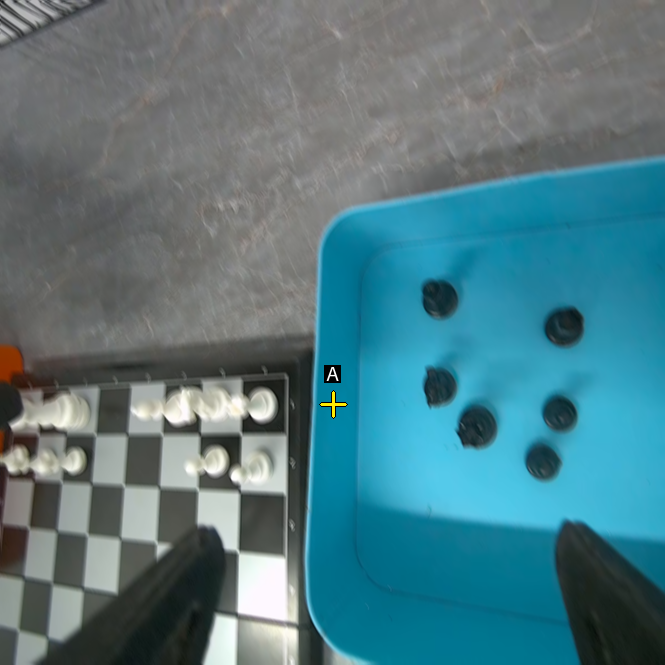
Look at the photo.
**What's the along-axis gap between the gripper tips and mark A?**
3.6 inches

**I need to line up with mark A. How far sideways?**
1.0 inches left

